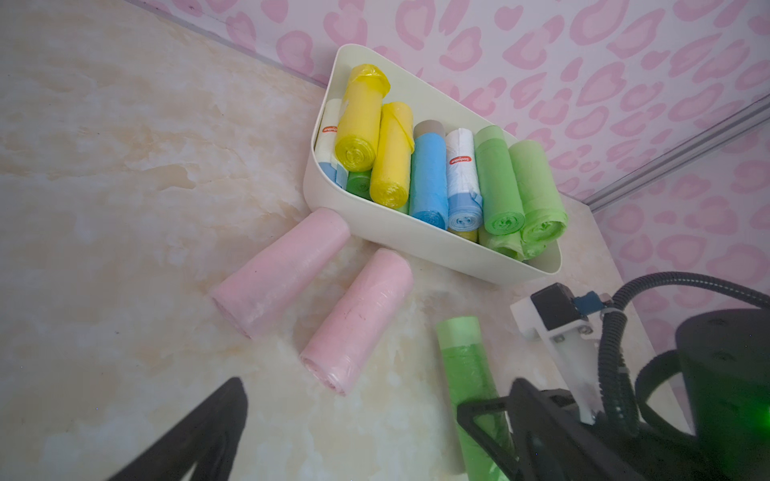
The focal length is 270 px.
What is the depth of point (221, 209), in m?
0.271
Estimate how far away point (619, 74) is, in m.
0.452
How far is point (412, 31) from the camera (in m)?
0.395
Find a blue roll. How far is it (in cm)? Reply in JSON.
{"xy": [429, 204], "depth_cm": 28.9}
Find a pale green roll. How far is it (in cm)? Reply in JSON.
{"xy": [544, 229], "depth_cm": 33.0}
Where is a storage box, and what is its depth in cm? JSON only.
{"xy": [383, 226], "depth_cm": 28.7}
